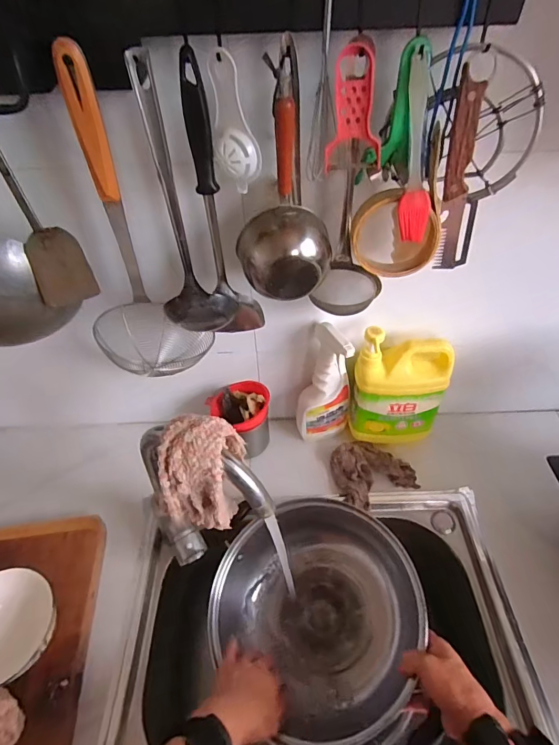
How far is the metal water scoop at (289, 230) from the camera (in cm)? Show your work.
Edges: (264, 55), (307, 295)
True size ≈ 24.6 cm
Size in the image = √((307 − 264)² + (295 − 55)²) = 244 px
Focal length ≈ 410 px
Distance = focal length × true size ÷ size in the image = 410 × 24.6 ÷ 244 = 41.3 cm
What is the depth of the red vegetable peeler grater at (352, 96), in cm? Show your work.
Edges: (347, 44), (347, 161)
True size ≈ 10.9 cm
Size in the image = 161 − 44 = 117 px
Distance = focal length × true size ÷ size in the image = 410 × 10.9 ÷ 117 = 38.2 cm
